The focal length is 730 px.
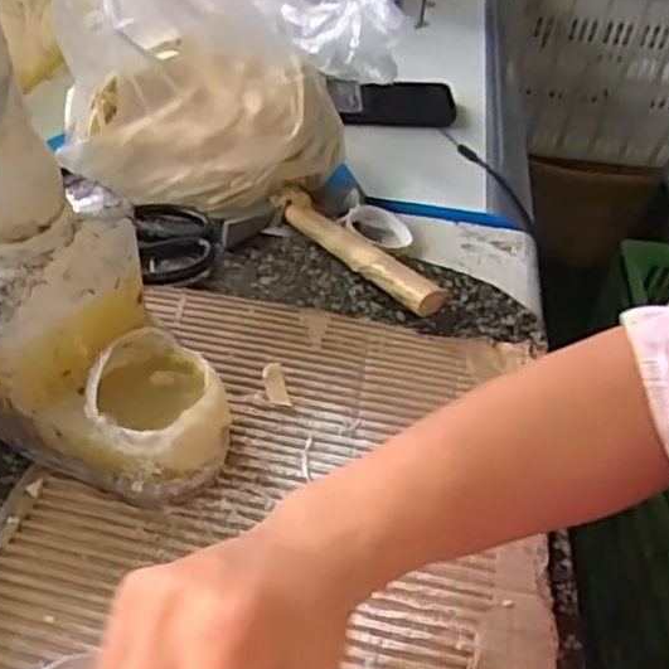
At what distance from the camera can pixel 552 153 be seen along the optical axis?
1.715 m

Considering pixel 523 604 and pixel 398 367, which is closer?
pixel 523 604

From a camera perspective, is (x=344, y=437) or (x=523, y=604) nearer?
(x=523, y=604)

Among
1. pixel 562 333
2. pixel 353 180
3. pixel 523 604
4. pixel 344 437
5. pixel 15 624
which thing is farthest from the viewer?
pixel 562 333

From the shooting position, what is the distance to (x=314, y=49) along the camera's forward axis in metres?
0.696

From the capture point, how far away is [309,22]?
733 mm

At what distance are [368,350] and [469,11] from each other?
0.727 metres

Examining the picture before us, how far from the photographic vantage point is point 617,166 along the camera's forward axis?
68.16 inches

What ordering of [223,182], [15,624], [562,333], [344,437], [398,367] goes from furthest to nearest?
[562,333] > [223,182] > [398,367] > [344,437] > [15,624]

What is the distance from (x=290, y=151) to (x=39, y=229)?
0.276 meters

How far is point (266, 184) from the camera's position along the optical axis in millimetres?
584

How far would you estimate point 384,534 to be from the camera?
0.256 metres

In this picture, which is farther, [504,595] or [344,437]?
[344,437]

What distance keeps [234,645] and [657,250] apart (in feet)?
4.155

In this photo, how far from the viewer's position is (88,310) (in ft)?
1.220

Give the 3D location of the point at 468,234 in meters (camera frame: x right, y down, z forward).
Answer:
(0.108, -0.084, 0.642)

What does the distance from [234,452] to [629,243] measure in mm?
1063

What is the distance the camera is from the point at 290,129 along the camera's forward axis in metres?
0.591

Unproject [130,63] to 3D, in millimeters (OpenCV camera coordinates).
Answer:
(-152, -202, 523)

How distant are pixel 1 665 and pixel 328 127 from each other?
0.467m

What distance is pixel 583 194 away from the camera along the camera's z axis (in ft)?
5.502

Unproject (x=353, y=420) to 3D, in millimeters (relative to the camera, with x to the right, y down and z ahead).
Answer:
(9, 50, 439)

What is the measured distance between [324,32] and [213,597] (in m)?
0.621
